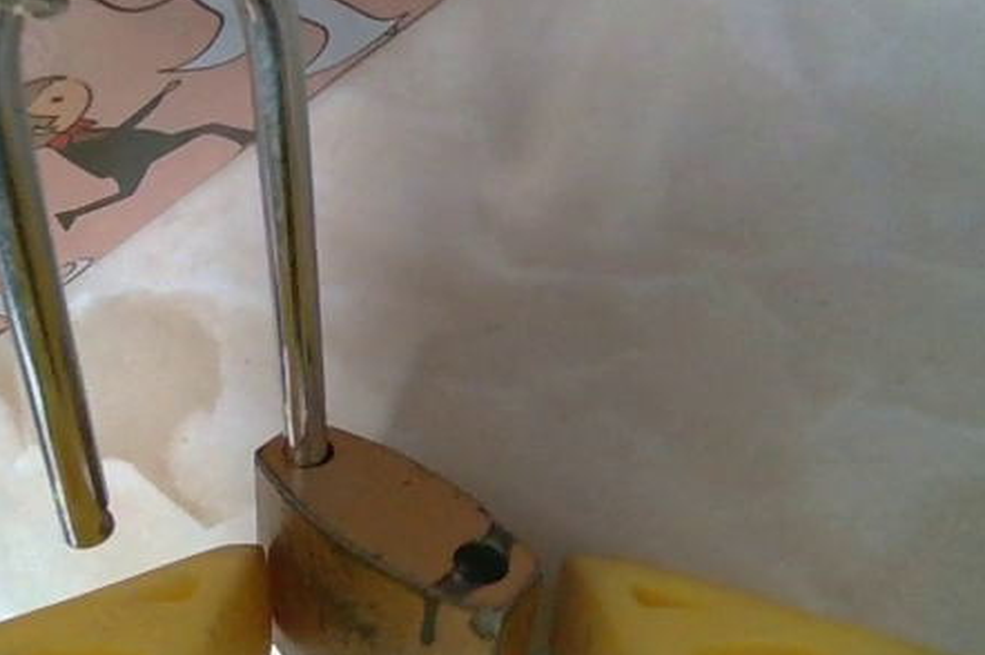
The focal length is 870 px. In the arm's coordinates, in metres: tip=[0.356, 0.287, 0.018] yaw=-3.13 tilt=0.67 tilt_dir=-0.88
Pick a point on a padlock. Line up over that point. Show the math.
Padlock: at (382, 571)
Where the gripper would land: (436, 580)
Error right in the image ≈ 0.005 m (measured in the arm's xy plane; from this camera angle, the point appears left of the landing spot)
Error up in the image ≈ 0.007 m
Image right, in the arm's axes = (cos(yaw), sin(yaw)) = (cos(-3.13), sin(-3.13)) = (-1.000, -0.012)
Image up, in the arm's axes = (-sin(yaw), cos(yaw)) = (0.012, -1.000)
Move = error right × image right + error up × image up = 0.005 × (-1.000, -0.012) + 0.007 × (0.012, -1.000) = (-0.005, -0.007) m
Target = tip + move = (0.356, 0.287) + (-0.005, -0.007) = (0.351, 0.280) m
Distance to move = √((-0.005)² + (-0.007)²) = 0.009 m
Lined up before the move (within 0.02 m)? 0.009 < 0.02, so yes
